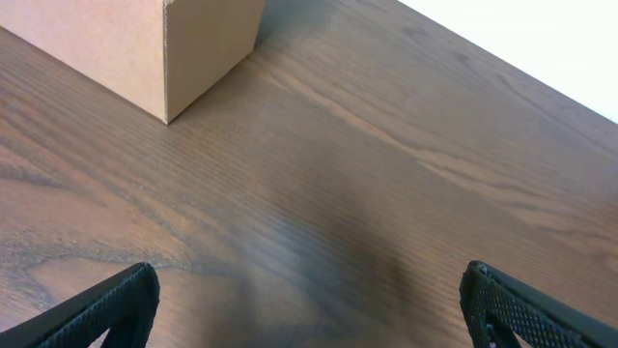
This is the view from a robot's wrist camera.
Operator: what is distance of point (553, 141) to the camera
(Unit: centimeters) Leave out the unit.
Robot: 42.9
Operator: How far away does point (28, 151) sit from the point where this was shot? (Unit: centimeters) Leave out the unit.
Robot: 19.8
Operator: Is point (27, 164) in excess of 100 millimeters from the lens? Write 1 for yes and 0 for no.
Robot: 1
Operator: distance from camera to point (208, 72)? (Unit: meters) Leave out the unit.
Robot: 0.257
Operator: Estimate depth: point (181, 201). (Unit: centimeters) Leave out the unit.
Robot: 21.3
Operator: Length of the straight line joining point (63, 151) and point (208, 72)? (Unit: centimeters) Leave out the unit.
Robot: 11.7
